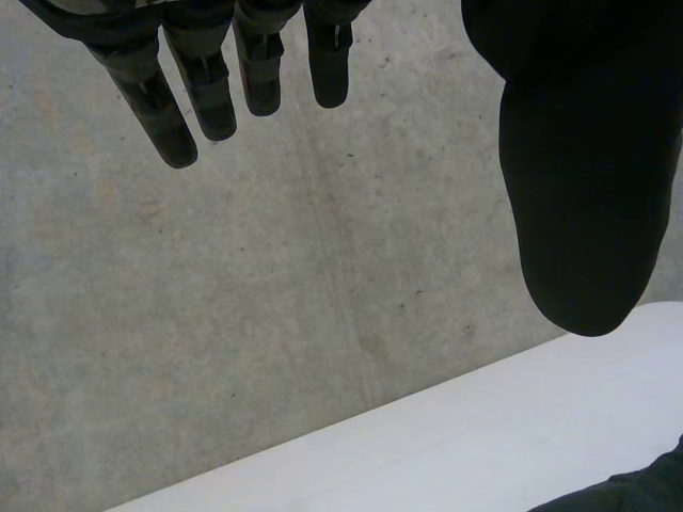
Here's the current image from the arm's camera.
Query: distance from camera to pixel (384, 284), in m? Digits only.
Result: 0.722
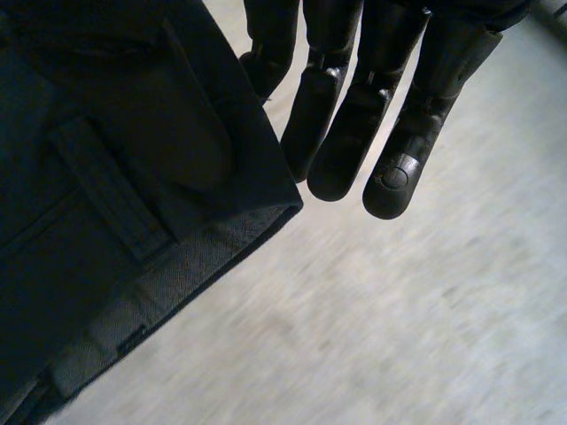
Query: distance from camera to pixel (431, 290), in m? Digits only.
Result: 0.622
